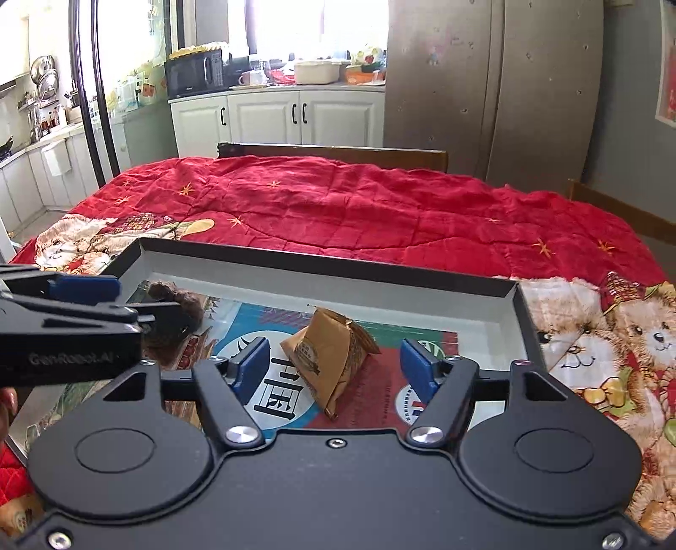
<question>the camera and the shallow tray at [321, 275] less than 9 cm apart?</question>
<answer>no</answer>
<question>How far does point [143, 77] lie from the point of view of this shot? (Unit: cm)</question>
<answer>146.7 cm</answer>
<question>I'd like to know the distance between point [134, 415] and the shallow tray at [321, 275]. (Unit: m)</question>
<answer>0.178 m</answer>
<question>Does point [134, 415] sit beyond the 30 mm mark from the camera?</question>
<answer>yes</answer>
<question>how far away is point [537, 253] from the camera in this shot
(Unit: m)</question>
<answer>0.283 m</answer>
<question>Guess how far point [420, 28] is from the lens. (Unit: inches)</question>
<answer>34.8 in</answer>
